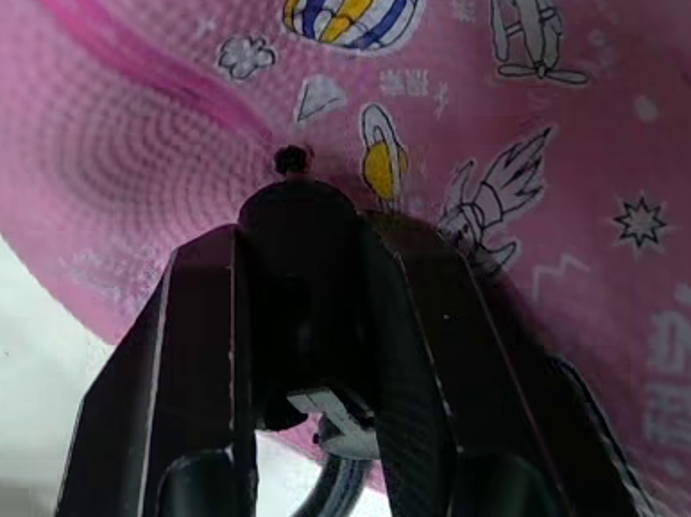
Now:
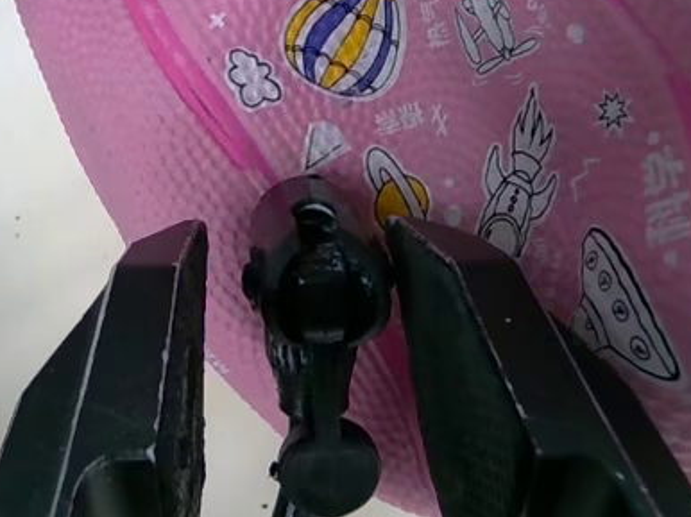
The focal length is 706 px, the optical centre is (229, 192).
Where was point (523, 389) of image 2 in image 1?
on the gripper
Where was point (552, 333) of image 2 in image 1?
on the gripper
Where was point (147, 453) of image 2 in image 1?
on the gripper
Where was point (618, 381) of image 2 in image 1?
on the gripper
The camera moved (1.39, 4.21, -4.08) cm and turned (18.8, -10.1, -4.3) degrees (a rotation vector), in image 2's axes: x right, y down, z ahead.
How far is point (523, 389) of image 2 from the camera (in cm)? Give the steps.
Match in image 1: it moves with the camera, so can't triangulate
Depth ≈ 6.3 cm
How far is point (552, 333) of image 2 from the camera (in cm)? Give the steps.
Match in image 1: it moves with the camera, so can't triangulate
Depth ≈ 7.0 cm
